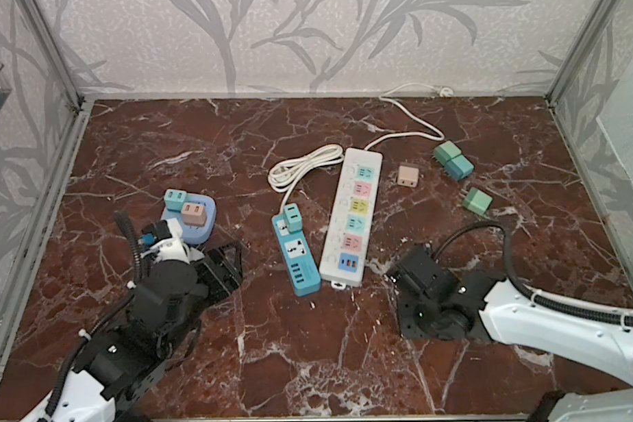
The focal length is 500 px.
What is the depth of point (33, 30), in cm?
108.6
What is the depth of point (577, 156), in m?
1.19
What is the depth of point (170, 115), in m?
1.22
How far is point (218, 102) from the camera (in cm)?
125.8
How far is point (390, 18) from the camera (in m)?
1.13
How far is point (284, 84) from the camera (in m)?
1.27
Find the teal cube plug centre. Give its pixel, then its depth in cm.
(175, 199), 97.2 cm
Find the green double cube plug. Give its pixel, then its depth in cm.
(454, 162), 109.0 cm
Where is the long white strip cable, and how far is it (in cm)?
(381, 98), 123.1 cm
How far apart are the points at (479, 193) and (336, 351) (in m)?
0.44
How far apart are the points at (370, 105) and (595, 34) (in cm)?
51.4
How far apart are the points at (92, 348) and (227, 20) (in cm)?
75.0
